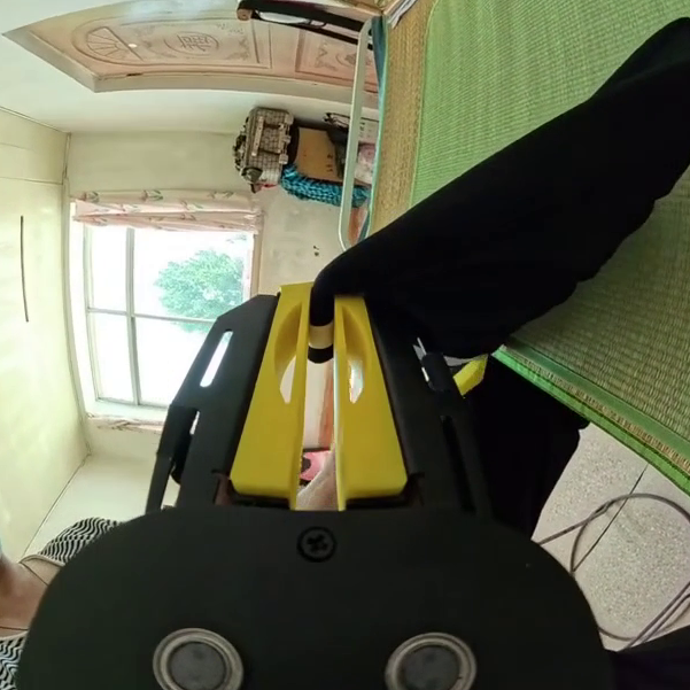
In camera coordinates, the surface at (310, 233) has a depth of 274 centimeters.
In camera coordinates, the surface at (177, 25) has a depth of 80 centimeters.
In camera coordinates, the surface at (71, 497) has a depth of 264 centimeters.
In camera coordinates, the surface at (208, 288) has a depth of 292 centimeters.
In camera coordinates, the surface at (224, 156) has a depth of 237 centimeters.
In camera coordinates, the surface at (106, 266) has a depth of 271 centimeters.
